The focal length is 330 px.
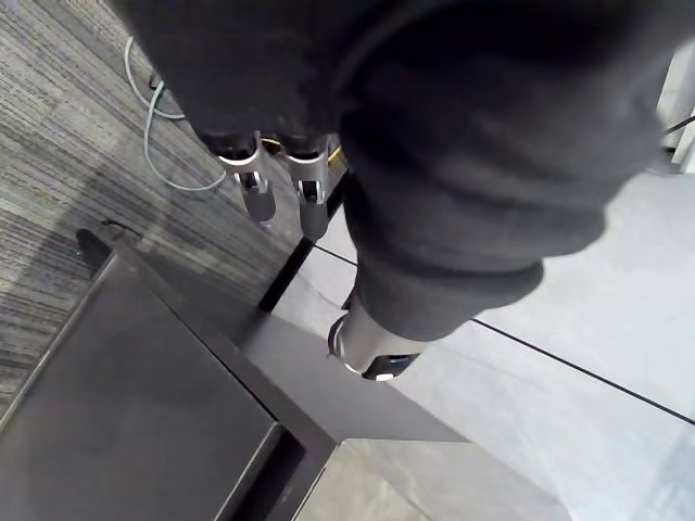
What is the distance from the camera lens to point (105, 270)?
382 millimetres

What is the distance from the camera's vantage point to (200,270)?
735 mm

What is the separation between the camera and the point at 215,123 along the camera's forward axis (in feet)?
0.248

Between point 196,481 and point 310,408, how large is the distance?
0.086 m

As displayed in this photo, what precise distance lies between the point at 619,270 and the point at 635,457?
28.3 centimetres

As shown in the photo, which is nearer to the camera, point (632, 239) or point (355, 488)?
point (355, 488)

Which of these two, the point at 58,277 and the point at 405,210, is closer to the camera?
the point at 405,210

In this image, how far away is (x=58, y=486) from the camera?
266mm

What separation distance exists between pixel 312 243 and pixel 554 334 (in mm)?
590

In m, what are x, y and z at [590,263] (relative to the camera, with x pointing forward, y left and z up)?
(0.575, -0.409, 0.017)

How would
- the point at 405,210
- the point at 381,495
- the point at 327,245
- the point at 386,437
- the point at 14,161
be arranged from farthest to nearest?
the point at 327,245
the point at 14,161
the point at 386,437
the point at 381,495
the point at 405,210

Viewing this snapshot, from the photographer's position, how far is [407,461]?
197 mm

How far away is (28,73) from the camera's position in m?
0.446

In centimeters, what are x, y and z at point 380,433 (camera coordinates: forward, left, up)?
(23.5, -1.7, -11.5)

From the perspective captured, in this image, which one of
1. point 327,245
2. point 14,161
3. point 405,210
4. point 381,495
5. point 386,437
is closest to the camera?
point 405,210

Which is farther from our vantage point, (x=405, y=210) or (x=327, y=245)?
(x=327, y=245)

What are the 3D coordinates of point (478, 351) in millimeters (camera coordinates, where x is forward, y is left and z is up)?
(601, -223, -143)

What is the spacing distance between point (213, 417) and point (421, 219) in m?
0.216

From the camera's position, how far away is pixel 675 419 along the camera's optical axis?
1.483 ft

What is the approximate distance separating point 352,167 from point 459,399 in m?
0.602

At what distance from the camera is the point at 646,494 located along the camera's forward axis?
1.434 feet

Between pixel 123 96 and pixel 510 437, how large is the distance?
83.8 centimetres

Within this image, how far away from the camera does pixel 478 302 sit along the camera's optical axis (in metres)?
0.075
